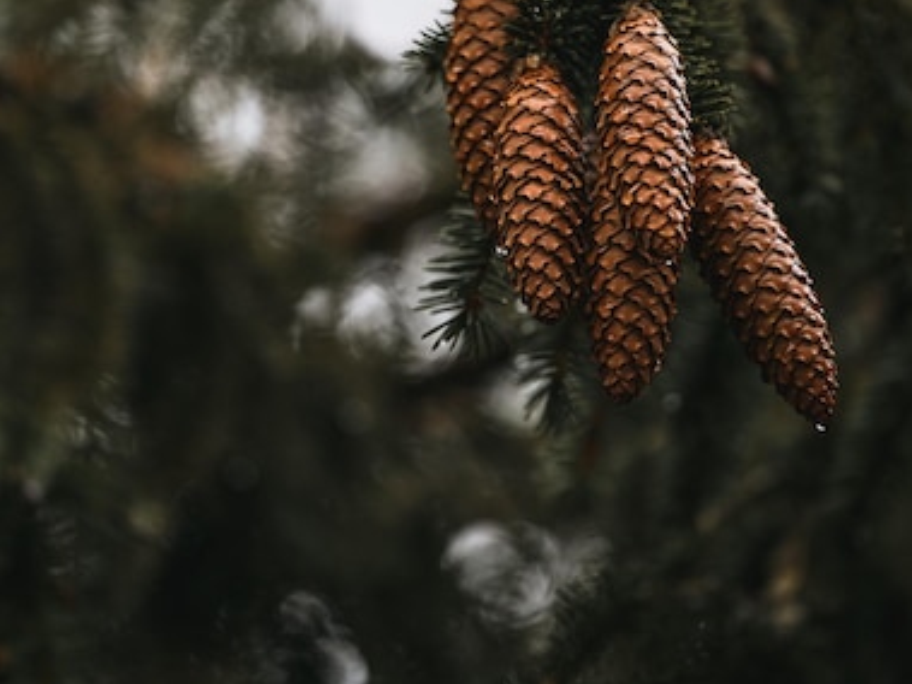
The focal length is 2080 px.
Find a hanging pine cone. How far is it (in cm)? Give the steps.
Location: (761, 282)
Edges: (701, 138), (824, 425)
Size in pixels = sqrt((824 - 701)**2 + (425 - 138)**2) = 312 px
Physical size ~ 12.1 cm
Distance = focal length * physical size / size in pixels = 2080 * 12.1 / 312 = 80.7 cm
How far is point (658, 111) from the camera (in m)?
0.784
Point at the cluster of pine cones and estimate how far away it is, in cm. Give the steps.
Location: (622, 201)
Edges: (458, 3), (828, 417)
Size in pixels = sqrt((828 - 458)**2 + (417 - 3)**2) = 555 px
Physical size ~ 21.3 cm
Distance = focal length * physical size / size in pixels = 2080 * 21.3 / 555 = 79.8 cm
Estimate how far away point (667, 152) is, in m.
0.774
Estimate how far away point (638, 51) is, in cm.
80.5
